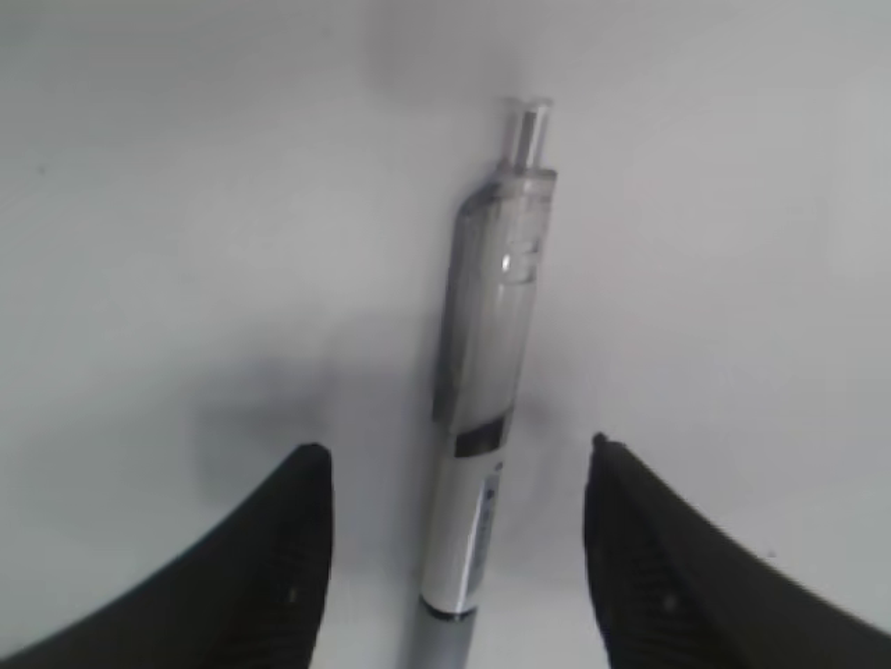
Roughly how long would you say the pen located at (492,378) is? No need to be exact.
About 0.09 m
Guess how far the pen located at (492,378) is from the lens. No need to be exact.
About 0.12 m
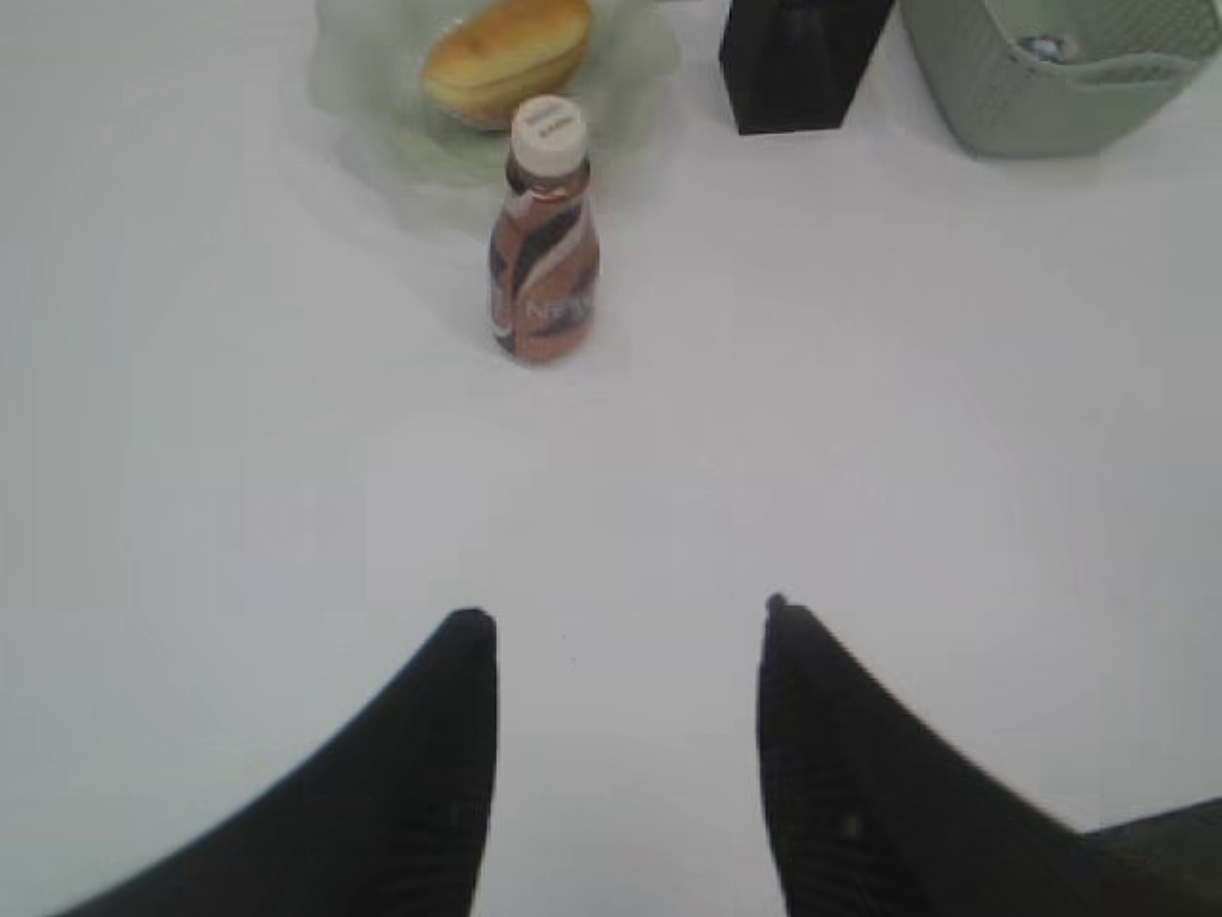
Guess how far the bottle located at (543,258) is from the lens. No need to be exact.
About 0.45 m
